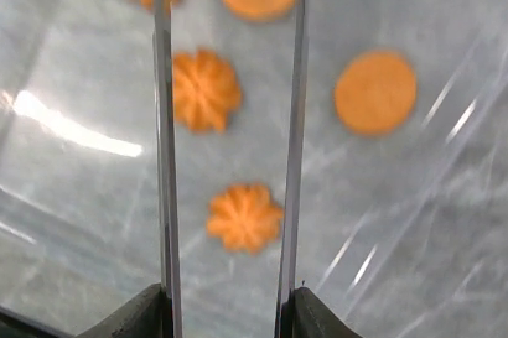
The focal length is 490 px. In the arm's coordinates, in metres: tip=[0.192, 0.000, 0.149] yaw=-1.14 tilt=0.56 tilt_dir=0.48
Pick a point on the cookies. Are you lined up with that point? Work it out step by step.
Cookies: pixel (244, 217)
Spot straight below the gripper: (245, 195)
Gap right in the image ≈ -0.001 m
Gap up in the image ≈ -0.011 m
Image right, in the arm's axes = (cos(yaw), sin(yaw)) = (cos(-1.14), sin(-1.14)) = (0.418, -0.909)
Image up, in the arm's axes = (-sin(yaw), cos(yaw)) = (0.909, 0.418)
Move = gap right × image right + gap up × image up = -0.001 × (0.418, -0.909) + (-0.011) × (0.909, 0.418) = (-0.010, -0.004) m
New position = tip + move = (0.192, 0.000) + (-0.010, -0.004) = (0.182, -0.004) m
Distance to move = √((-0.010)² + (-0.004)²) = 0.011 m
Lined up (within 0.02 m)? 0.011 < 0.02, so yes
